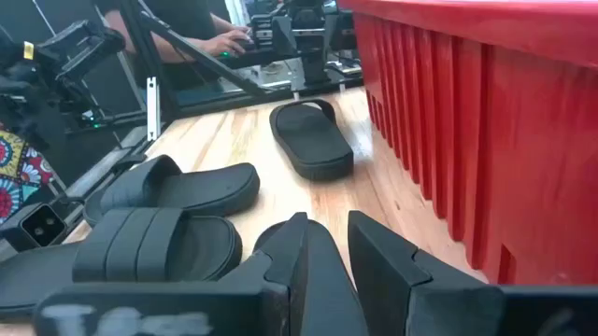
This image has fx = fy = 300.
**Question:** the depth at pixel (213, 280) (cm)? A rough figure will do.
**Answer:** 26 cm

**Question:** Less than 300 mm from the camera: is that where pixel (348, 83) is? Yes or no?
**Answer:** No

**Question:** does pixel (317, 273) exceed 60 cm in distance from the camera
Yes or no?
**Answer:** No

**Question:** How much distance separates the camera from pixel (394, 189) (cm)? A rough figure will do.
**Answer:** 35 cm

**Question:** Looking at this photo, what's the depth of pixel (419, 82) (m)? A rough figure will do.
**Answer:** 0.24 m

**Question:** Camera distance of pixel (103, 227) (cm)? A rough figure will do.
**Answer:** 28 cm

